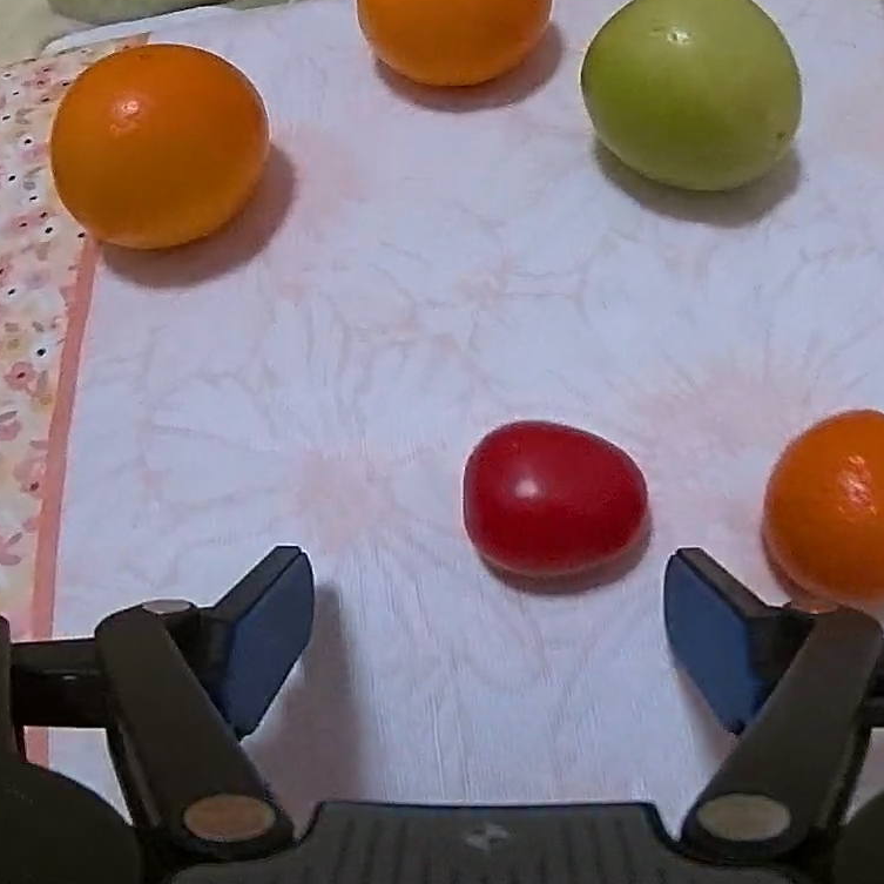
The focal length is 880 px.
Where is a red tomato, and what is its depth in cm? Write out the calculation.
Pixel: (554, 499)
Edges: (461, 501), (648, 501)
Apparent span = 648 - 461 = 187 px
True span ~ 3.5 cm
Depth = focal length * true span / apparent span = 880 * 3.5 / 187 = 16.5 cm
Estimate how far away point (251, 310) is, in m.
0.211
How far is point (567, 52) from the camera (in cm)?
26.2
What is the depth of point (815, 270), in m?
0.208
